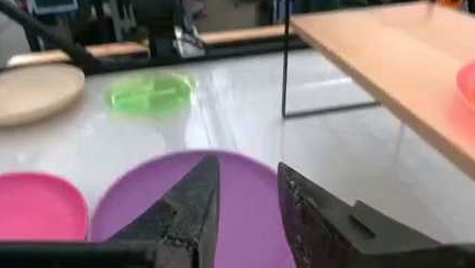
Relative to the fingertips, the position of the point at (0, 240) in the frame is lower.
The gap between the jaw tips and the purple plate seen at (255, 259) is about 0.215m.
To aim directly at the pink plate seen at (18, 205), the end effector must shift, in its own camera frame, down.
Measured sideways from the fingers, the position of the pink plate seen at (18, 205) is 0.207m left.
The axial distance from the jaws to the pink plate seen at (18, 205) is 0.209m.
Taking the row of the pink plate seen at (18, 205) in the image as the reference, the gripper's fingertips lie above it.
